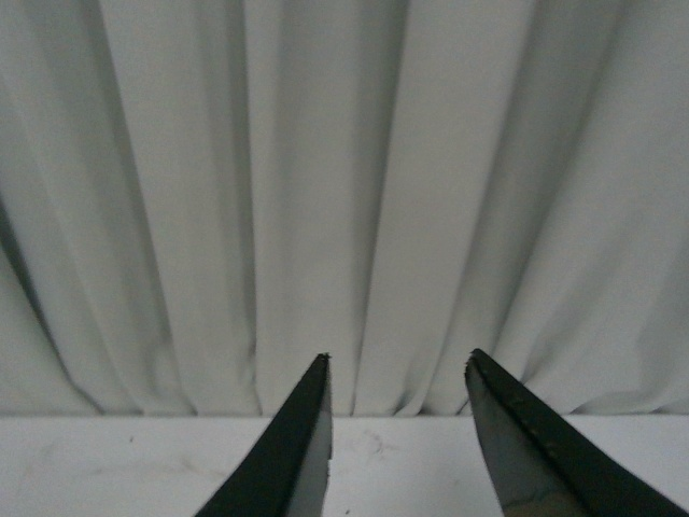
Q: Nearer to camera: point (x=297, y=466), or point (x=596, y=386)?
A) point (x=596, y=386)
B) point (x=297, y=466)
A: B
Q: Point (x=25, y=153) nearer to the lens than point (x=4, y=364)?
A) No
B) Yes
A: B
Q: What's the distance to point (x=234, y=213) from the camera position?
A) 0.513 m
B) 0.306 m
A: B
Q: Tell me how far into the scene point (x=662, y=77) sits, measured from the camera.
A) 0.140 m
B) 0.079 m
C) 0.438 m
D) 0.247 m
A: D
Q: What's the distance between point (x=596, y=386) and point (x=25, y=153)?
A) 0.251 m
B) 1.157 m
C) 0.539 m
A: C
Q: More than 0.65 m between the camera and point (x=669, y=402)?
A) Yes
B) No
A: B
